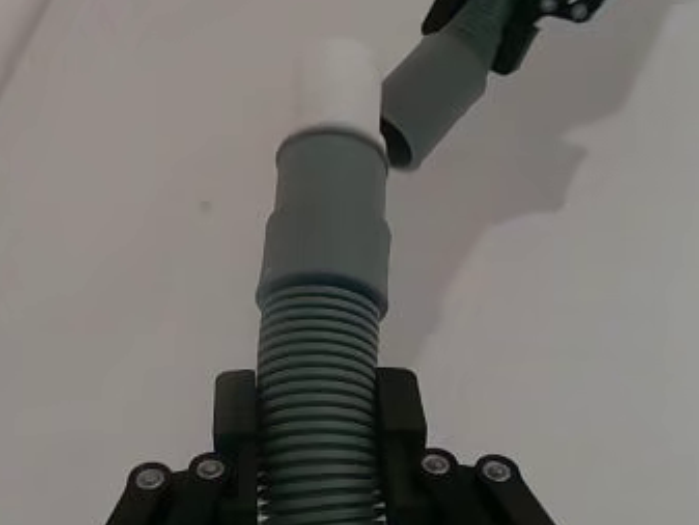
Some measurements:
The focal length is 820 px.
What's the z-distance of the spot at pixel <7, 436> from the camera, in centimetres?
Roughly 30.0 cm.
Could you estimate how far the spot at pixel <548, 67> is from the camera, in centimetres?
Roughly 38.0 cm from the viewpoint.
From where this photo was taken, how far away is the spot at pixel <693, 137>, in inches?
That's 13.8 in.
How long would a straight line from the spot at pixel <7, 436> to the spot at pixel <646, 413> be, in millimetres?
That's roughly 234 mm.
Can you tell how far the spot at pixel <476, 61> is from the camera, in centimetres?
Roughly 24.1 cm from the viewpoint.
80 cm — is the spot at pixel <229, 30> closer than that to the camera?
Yes
